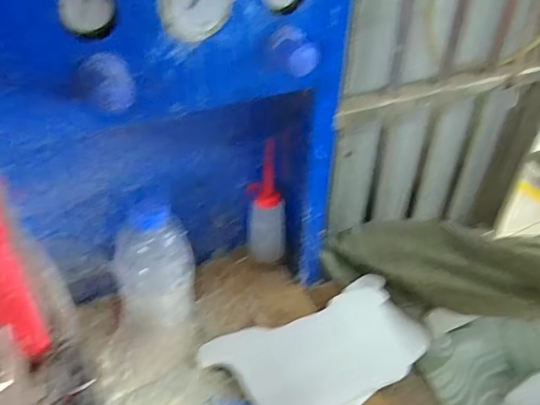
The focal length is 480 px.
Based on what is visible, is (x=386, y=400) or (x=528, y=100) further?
(x=528, y=100)

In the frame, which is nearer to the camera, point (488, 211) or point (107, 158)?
point (107, 158)

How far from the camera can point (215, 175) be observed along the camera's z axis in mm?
607

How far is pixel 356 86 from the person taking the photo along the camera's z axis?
2.357 feet

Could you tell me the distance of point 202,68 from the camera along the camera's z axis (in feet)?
1.347

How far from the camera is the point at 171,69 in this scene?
39.8 centimetres

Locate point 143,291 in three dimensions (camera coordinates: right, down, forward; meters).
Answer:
(-0.145, 0.102, 0.546)

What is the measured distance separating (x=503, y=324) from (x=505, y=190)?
0.311m

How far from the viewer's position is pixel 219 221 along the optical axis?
658mm

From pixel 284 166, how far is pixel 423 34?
0.318 meters

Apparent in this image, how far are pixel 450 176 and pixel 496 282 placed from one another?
1.017 feet

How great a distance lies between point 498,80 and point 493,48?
54mm

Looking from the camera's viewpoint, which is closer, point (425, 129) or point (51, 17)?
point (51, 17)

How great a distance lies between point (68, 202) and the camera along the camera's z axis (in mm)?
547

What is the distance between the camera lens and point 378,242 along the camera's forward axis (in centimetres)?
74.0

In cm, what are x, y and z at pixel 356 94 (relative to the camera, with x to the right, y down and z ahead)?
(13.2, -16.4, 72.6)

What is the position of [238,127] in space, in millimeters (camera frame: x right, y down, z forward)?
(-38, -89, 563)

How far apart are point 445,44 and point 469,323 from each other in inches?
19.45

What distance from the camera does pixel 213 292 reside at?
0.655 meters

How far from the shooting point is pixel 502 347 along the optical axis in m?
0.837

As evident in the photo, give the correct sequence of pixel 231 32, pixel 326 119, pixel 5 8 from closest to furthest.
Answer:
pixel 5 8 → pixel 231 32 → pixel 326 119

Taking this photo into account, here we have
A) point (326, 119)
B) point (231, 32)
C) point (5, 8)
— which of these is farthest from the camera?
point (326, 119)

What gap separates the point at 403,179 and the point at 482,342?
32.3 centimetres
